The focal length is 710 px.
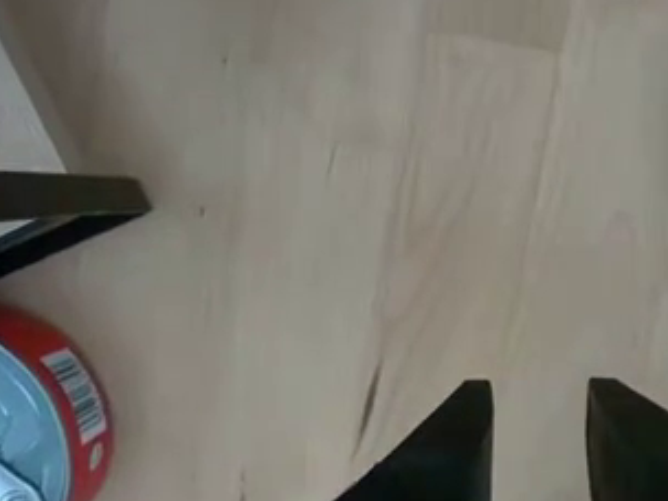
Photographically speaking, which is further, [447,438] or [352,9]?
[352,9]

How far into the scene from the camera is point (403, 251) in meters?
0.23

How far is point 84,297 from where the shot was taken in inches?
9.39

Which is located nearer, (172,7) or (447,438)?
(447,438)

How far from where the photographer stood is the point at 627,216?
218 millimetres

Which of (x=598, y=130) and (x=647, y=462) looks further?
(x=598, y=130)

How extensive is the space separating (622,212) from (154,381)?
159 mm

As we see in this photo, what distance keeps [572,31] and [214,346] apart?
15.0 cm

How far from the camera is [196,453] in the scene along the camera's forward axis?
0.778ft

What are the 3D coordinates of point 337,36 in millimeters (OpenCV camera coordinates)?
(2, -66, 226)

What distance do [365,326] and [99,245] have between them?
0.09 m

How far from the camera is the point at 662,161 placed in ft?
0.71

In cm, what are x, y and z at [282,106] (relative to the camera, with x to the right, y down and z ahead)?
(-1.5, -4.4, 22.9)

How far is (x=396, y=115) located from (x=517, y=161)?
0.04 metres

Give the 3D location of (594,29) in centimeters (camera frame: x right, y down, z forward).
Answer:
(8.2, -7.0, 21.8)

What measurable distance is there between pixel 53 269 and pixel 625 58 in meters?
0.19

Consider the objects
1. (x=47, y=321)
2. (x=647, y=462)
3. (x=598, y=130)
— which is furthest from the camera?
(x=47, y=321)

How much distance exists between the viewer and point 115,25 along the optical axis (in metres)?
0.23

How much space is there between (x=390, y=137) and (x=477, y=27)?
44 millimetres

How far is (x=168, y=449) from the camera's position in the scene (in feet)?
0.78

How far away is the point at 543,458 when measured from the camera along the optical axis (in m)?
0.22

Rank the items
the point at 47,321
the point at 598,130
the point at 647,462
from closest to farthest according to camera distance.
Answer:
the point at 647,462 → the point at 598,130 → the point at 47,321

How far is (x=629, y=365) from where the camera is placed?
0.721 ft
